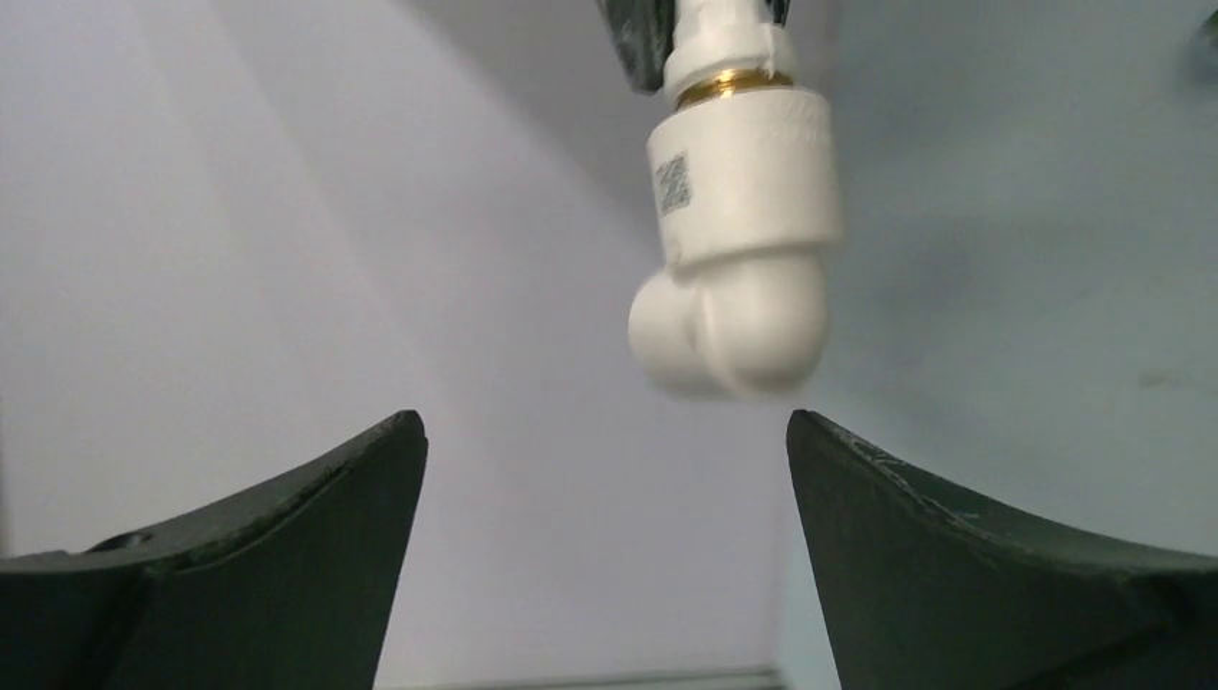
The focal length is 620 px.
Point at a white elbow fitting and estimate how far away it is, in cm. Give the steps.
Pixel: (728, 312)
Edge pixels: (656, 191), (840, 211)
Span in pixels = √((840 - 656)² + (211 - 191)²) = 185 px
True span ≈ 3.6 cm
Depth = focal length × true span / span in pixels = 620 × 3.6 / 185 = 12.1 cm
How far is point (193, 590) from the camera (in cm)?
6.5
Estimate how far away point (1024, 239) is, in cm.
45.2
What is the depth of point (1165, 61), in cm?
36.0
